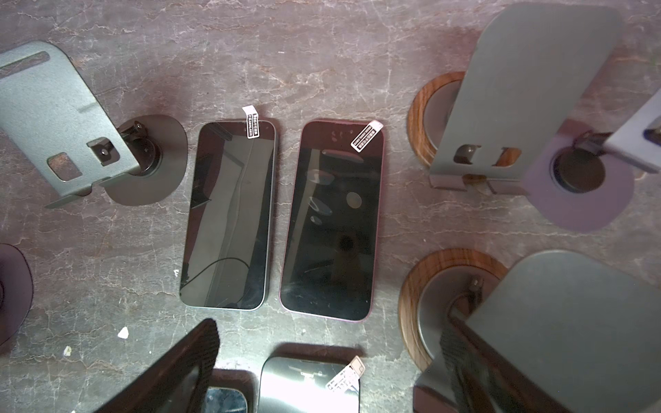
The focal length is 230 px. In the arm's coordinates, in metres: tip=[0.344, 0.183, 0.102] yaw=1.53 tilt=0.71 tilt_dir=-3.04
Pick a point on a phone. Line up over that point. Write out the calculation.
Phone: at (334, 220)
Going straight down, the gripper lands at: (336, 299)
Error right in the image ≈ -0.001 m
Error up in the image ≈ 0.056 m
Image right, in the arm's axes = (cos(yaw), sin(yaw)) = (cos(1.53), sin(1.53)) = (0.041, 0.999)
Image up, in the arm's axes = (-sin(yaw), cos(yaw)) = (-0.999, 0.041)
Move = error right * image right + error up * image up = -0.001 * (0.041, 0.999) + 0.056 * (-0.999, 0.041) = (-0.056, 0.001) m
Target = tip + move = (0.344, 0.183) + (-0.056, 0.001) = (0.288, 0.184) m
Length of the move = sqrt((-0.056)^2 + 0.001^2) = 0.056 m
Lined up already (within 0.02 m)? 0.056 >= 0.02, so no
